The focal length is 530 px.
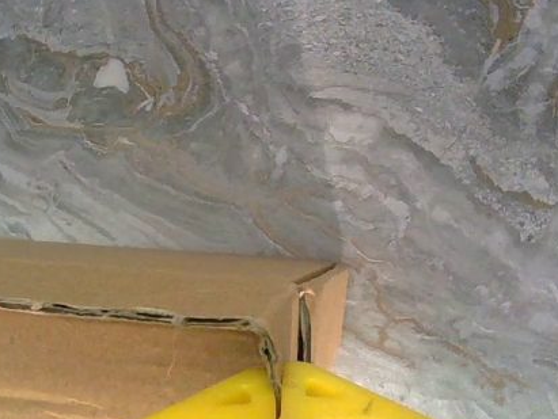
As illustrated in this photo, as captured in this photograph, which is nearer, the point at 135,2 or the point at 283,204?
the point at 283,204

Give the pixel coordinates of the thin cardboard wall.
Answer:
(107,343)

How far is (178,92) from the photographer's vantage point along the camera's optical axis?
0.897 feet

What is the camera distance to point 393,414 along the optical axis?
7.4cm

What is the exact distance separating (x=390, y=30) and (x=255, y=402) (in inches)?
8.49

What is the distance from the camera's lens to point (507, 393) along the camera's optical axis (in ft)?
0.74

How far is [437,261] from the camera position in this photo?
23.8 centimetres

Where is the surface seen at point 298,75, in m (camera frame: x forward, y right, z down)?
(0.260, 0.009, -0.066)

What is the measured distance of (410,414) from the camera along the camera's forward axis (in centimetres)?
7.4

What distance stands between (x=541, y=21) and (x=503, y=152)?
0.06 m

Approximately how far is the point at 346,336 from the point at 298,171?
0.264 ft

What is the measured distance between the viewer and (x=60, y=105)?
0.945 ft

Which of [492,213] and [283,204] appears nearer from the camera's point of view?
[492,213]

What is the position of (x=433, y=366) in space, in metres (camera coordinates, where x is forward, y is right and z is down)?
(0.234, 0.068, 0.069)

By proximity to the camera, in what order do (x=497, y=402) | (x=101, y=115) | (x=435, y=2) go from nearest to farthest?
(x=497, y=402)
(x=435, y=2)
(x=101, y=115)

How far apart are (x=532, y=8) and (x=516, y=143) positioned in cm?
6.3

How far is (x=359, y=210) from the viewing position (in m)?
0.25

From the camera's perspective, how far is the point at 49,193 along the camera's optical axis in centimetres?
28.4
